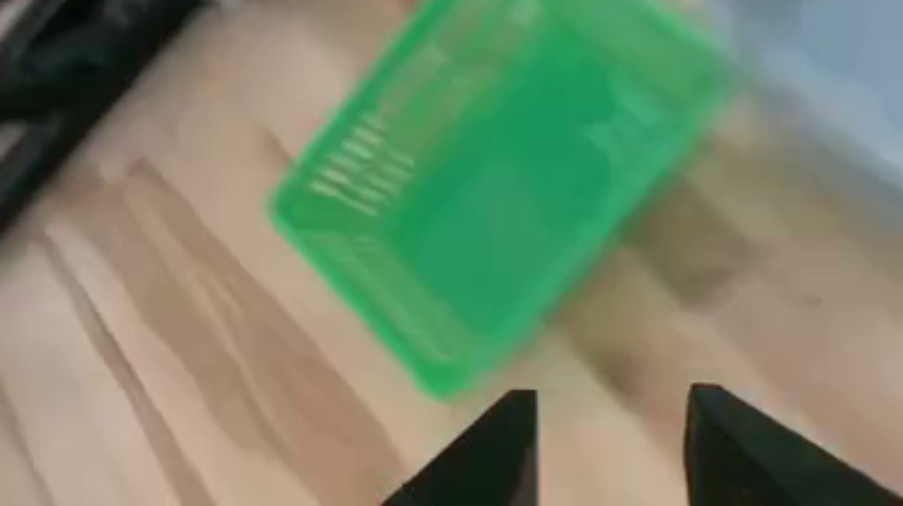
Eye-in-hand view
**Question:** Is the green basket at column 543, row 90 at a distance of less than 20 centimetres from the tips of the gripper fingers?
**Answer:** no

